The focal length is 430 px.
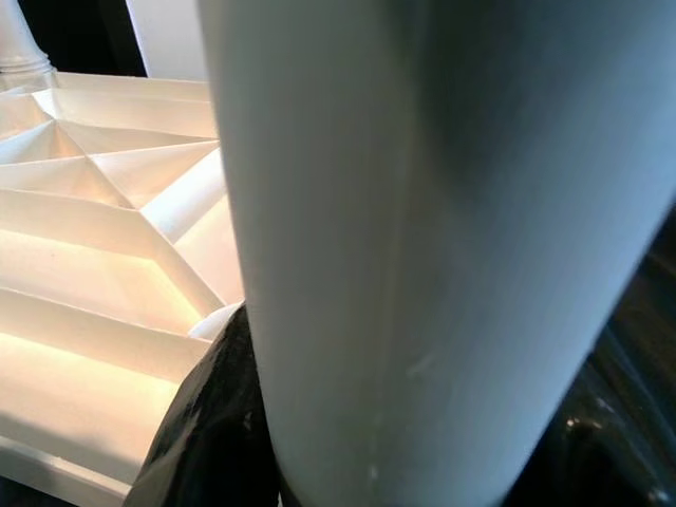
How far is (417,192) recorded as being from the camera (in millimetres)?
48

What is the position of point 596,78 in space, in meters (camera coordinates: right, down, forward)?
(0.026, -0.017, 0.042)

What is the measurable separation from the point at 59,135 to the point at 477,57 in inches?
15.22

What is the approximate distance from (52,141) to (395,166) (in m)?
0.376

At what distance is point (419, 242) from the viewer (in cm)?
5.1

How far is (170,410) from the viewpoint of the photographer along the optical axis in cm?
6.4

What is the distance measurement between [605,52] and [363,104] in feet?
0.078

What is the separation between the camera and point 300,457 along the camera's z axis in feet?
0.199

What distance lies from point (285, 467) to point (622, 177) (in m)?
0.059

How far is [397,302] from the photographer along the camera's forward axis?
0.055 metres

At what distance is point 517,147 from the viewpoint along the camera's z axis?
0.045 meters

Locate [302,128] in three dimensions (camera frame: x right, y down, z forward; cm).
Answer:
(-0.4, -1.4, 4.9)

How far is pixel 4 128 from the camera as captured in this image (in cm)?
34.0

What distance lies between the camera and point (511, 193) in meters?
0.047

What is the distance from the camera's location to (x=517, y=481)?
0.060 meters

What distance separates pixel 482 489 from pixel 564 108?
50 millimetres

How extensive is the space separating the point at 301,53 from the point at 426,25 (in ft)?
0.043

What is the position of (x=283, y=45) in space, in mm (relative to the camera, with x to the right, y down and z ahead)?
(-6, -22, 46)
